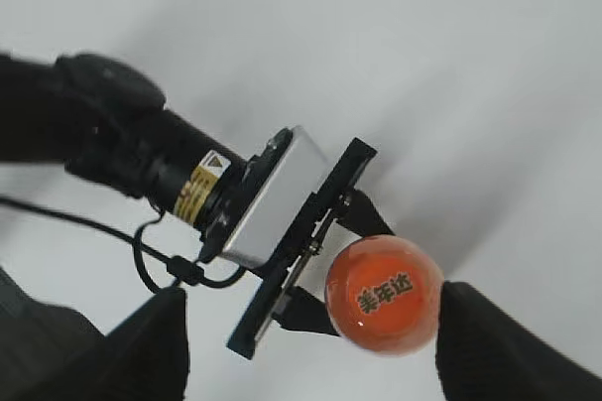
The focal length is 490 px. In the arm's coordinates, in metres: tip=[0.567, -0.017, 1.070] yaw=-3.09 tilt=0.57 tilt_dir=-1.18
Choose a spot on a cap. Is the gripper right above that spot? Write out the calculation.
Cap: at (384, 294)
Going straight down, the gripper lands at: (348, 304)
Gap right in the image: about 0.014 m
Gap up in the image: about 0.004 m
Image right, in the arm's axes = (cos(yaw), sin(yaw)) = (cos(-3.09), sin(-3.09)) = (-0.999, -0.052)
Image up, in the arm's axes = (-sin(yaw), cos(yaw)) = (0.052, -0.999)
Move = gap right * image right + gap up * image up = 0.014 * (-0.999, -0.052) + 0.004 * (0.052, -0.999) = (-0.014, -0.005) m
New position = tip + move = (0.567, -0.017) + (-0.014, -0.005) = (0.553, -0.022) m
Length of the move = sqrt((-0.014)^2 + (-0.005)^2) = 0.015 m
Lined up (within 0.02 m)? 0.015 < 0.02, so yes
